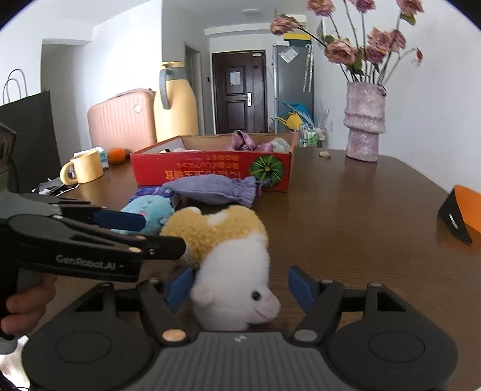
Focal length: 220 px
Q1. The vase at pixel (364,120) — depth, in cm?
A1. Depth: 53.1 cm.

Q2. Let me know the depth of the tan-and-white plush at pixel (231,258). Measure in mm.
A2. About 160 mm.

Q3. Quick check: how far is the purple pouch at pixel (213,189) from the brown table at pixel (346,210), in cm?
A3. ~20.3 cm

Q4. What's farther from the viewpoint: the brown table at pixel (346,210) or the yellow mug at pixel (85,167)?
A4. It would be the yellow mug.

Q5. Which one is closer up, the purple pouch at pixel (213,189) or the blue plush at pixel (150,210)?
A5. The blue plush is nearer the lens.

